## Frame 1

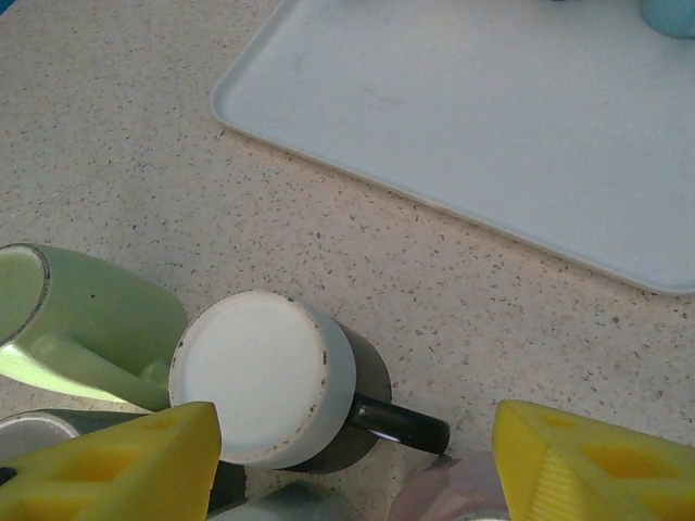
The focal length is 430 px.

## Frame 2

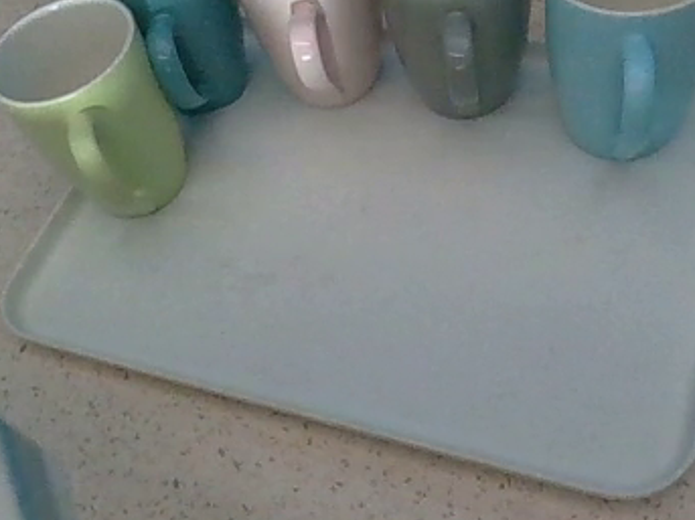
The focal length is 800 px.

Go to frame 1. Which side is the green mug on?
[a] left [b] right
[a]
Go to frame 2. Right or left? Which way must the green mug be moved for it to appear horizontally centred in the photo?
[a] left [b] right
[b]
